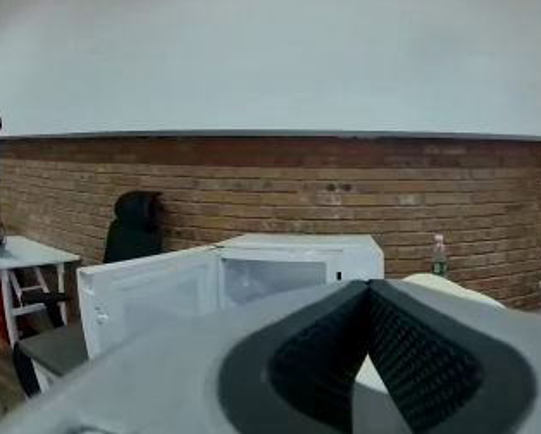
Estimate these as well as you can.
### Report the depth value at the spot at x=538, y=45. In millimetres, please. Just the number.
648

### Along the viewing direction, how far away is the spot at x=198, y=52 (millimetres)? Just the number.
1182

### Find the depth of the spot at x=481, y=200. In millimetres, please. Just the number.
932

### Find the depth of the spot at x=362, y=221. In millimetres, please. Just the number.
1103

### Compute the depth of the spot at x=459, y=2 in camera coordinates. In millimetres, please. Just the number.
776

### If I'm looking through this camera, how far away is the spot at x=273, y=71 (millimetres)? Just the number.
1067

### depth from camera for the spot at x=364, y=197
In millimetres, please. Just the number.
1099

